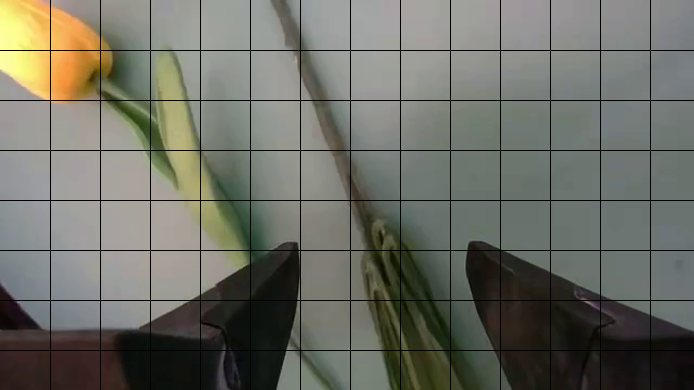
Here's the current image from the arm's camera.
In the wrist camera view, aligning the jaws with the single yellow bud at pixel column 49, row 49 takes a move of 12.4 cm to the left and 6.3 cm up.
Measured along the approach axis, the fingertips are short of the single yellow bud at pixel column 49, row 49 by 4.6 cm.
